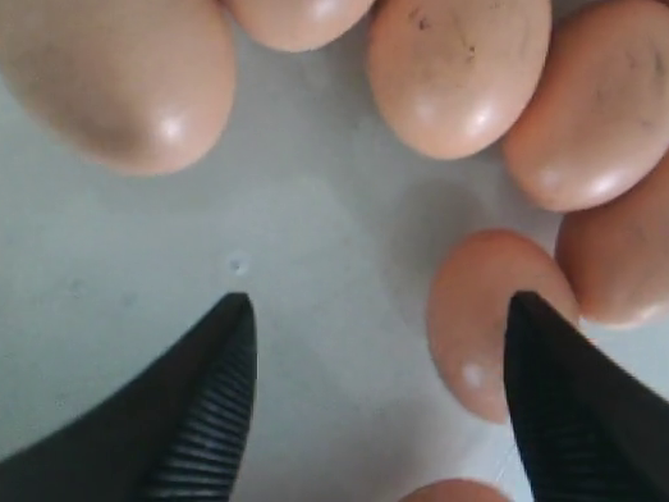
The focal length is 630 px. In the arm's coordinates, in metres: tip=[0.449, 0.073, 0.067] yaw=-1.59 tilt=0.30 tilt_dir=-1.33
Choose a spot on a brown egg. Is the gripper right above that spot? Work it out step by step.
Brown egg: at (459, 35)
Where the gripper would land: (317, 214)
Gap right in the picture ≈ 0.022 m
Gap up in the picture ≈ 0.053 m
Picture right, in the arm's axes = (cos(yaw), sin(yaw)) = (cos(-1.59), sin(-1.59)) = (-0.019, -1.000)
Picture up, in the arm's axes = (-sin(yaw), cos(yaw)) = (1.000, -0.019)
Move = gap right × picture right + gap up × picture up = 0.022 × (-0.019, -1.000) + 0.053 × (1.000, -0.019) = (0.053, -0.023) m
New position = tip + move = (0.449, 0.073) + (0.053, -0.023) = (0.502, 0.050) m
Length of the move = √(0.053² + (-0.023)²) = 0.058 m
Lined up (within 0.02 m)? 0.058 ≥ 0.02, so no
